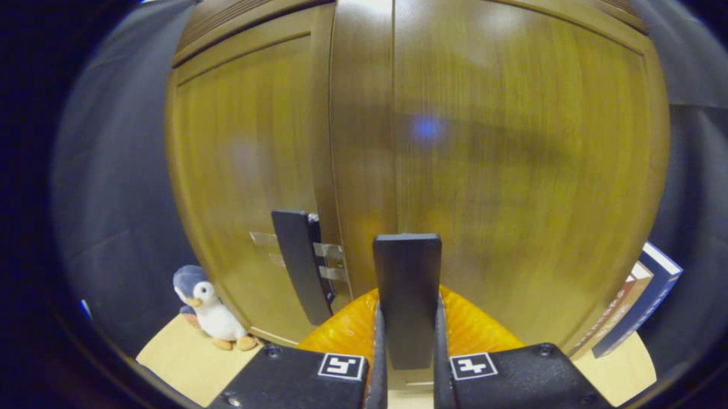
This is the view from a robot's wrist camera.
The shoe cabinet at (x=514, y=145) closer than 4 cm to the lens?
Answer: No
Estimate the distance from the camera to the spot at (x=417, y=125). Answer in a sentence.
Answer: It's 8.4 cm away.
In three-dimensional space, how far apart are the shoe cabinet at (x=514, y=145) and the spot at (x=564, y=61)? Answer in a sentence.
Answer: That's roughly 6.0 cm.
How far off is the spot at (x=561, y=197) from whoever took this picture? Tell me briefly.
Answer: Maybe 8.5 cm.
How far does the camera sit from the spot at (x=541, y=266)? Tell me briefly.
Answer: Depth: 9.7 cm.
